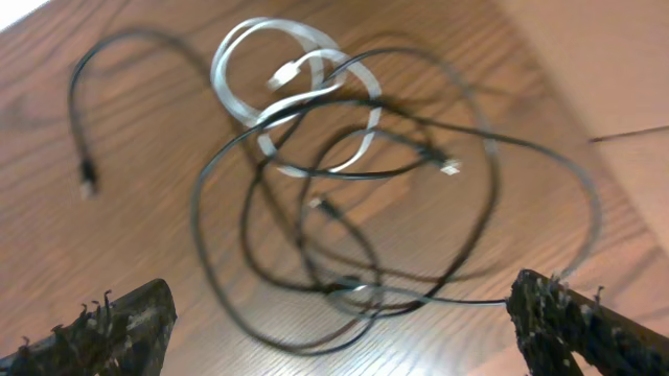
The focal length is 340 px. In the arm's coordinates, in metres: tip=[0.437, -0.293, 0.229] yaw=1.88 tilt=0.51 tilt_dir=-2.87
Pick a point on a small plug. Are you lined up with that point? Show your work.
Small plug: pixel (289, 71)
Going straight down, the gripper lands at: (326, 241)
Error right in the image ~ -0.038 m
Error up in the image ~ 0.166 m
Image right, in the arm's axes = (cos(yaw), sin(yaw)) = (cos(1.88), sin(1.88)) = (-0.304, 0.953)
Image up, in the arm's axes = (-sin(yaw), cos(yaw)) = (-0.953, -0.304)
Move = error right * image right + error up * image up = -0.038 * (-0.304, 0.953) + 0.166 * (-0.953, -0.304) = (-0.147, -0.087) m
Target = tip + move = (0.437, -0.293) + (-0.147, -0.087) = (0.290, -0.380) m
Distance to move = sqrt((-0.147)**2 + (-0.087)**2) = 0.171 m
Lined up (within 0.02 m)? 0.171 >= 0.02, so no
